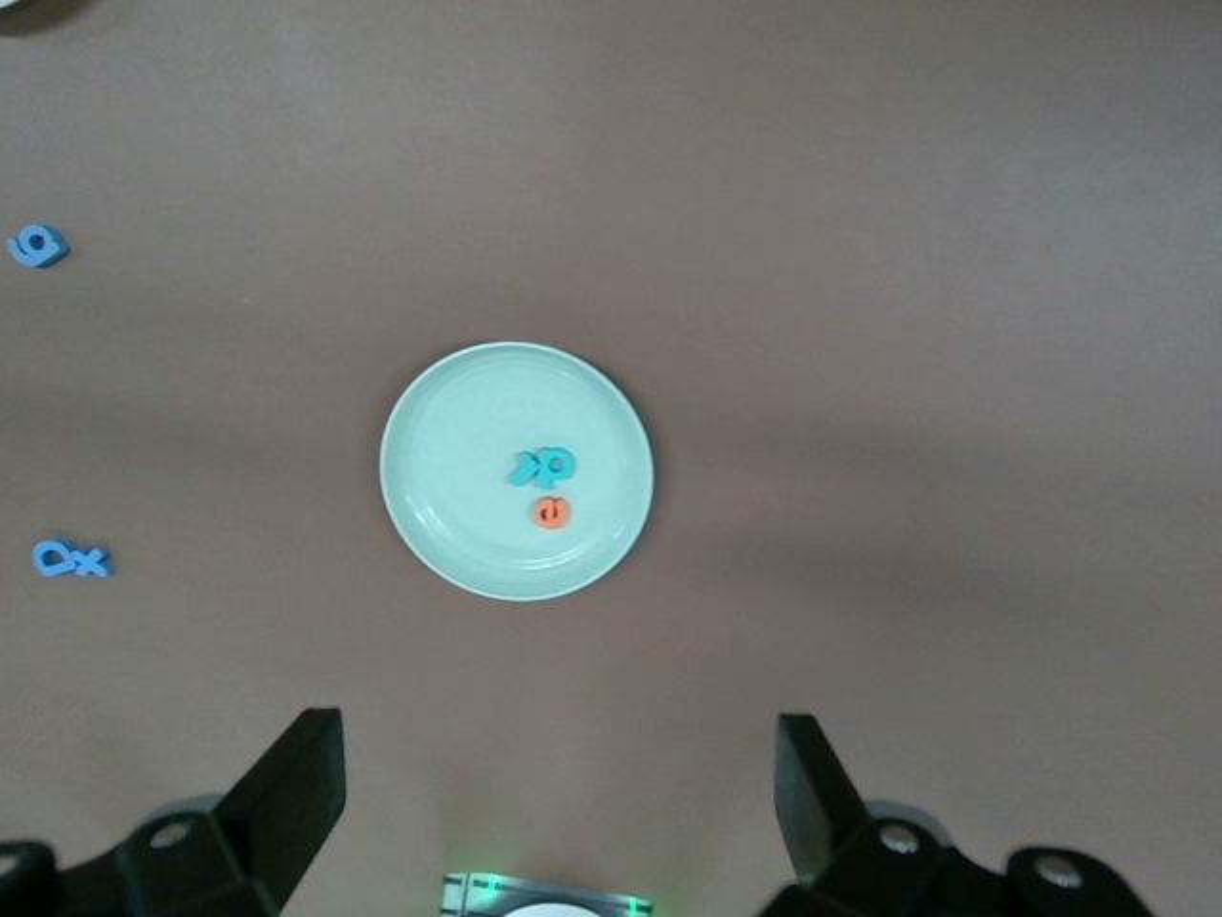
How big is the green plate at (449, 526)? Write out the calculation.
Actual span ≈ 20.0 cm
Edges: (380, 471), (653, 471)
Span in pixels = 653 - 380 = 273 px
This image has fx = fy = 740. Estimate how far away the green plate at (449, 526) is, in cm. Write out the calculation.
Depth = focal length · actual span / span in pixels = 740 · 20.0 / 273 = 54.2 cm
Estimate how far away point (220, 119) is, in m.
0.493
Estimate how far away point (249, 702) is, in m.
0.631
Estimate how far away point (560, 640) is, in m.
0.605
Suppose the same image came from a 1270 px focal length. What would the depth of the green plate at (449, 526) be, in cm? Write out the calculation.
Depth = focal length · actual span / span in pixels = 1270 · 20.0 / 273 = 93.0 cm
